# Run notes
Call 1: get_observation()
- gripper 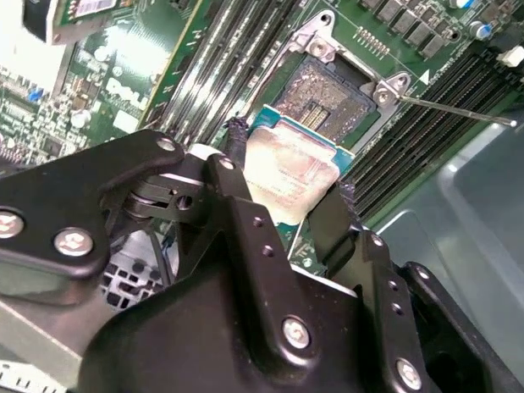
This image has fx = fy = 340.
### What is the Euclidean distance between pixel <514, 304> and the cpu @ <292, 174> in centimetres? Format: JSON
{"answer_cm": 11.2}

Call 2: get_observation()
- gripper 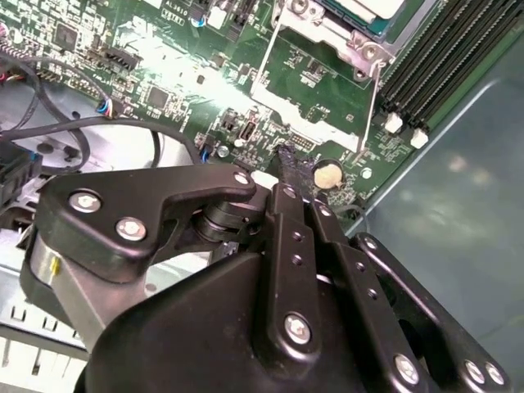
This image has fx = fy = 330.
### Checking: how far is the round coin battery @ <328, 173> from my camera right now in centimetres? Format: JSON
{"answer_cm": 22.4}

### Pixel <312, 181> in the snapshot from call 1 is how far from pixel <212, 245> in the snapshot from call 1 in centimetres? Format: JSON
{"answer_cm": 7.0}

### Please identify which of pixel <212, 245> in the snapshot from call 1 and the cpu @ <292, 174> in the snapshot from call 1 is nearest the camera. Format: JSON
{"answer": "pixel <212, 245> in the snapshot from call 1"}

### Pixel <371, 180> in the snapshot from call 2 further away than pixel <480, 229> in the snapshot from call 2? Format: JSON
{"answer": true}

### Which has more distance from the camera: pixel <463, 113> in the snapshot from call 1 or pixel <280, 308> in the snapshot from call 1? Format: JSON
{"answer": "pixel <463, 113> in the snapshot from call 1"}

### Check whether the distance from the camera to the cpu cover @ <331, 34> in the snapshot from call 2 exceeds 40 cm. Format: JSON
{"answer": false}

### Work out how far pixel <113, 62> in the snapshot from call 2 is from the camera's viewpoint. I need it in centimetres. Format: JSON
{"answer_cm": 18.5}

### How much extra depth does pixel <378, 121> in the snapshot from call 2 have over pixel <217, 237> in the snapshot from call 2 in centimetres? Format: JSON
{"answer_cm": 8.0}

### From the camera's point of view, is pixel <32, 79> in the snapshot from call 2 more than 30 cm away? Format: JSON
{"answer": false}

